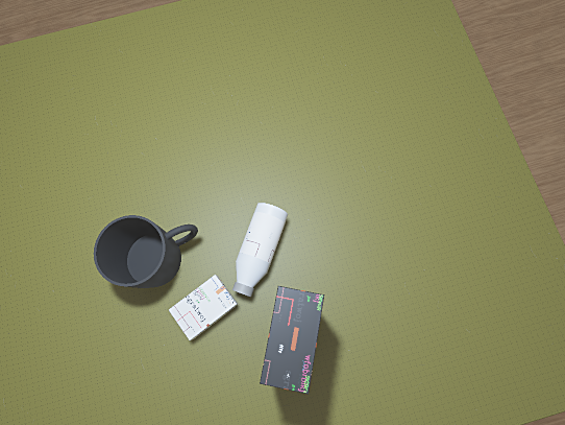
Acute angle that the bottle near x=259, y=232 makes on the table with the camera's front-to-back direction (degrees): 18
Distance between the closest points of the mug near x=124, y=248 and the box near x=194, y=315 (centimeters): 3.7
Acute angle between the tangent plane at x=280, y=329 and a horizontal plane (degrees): 0
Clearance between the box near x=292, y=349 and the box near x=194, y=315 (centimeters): 5.7
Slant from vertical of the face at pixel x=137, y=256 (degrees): 90
